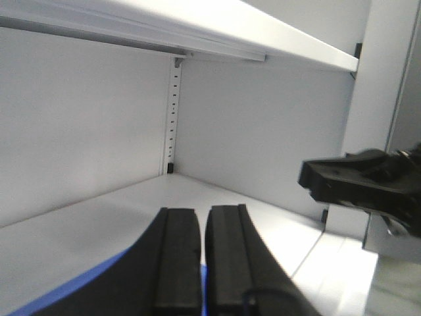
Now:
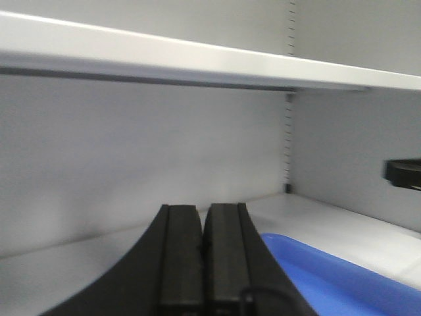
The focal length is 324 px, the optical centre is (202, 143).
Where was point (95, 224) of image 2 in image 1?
out of view
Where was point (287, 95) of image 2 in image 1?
[175, 59]
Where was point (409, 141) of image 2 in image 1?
[300, 121]
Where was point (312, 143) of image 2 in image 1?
[201, 118]
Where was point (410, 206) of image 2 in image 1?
[296, 189]
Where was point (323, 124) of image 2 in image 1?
[213, 97]
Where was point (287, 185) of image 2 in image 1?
[170, 165]
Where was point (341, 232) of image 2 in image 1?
hidden
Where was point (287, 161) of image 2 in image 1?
[172, 137]
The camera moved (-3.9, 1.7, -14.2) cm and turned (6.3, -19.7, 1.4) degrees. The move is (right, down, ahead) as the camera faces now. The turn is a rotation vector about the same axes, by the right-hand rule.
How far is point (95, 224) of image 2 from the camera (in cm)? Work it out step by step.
In image 1: out of view, so can't triangulate
Depth by eye ≈ 56.5 cm
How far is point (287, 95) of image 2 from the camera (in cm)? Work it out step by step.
In image 1: (175, 59)
Lens distortion: small
Without the rotation = (175, 59) rotated by (-6.3, 19.7, -1.4) degrees = (286, 94)
Parallax in x = 286 - 287 = -1 px, too small to triangulate
Depth by eye ≈ 81.5 cm
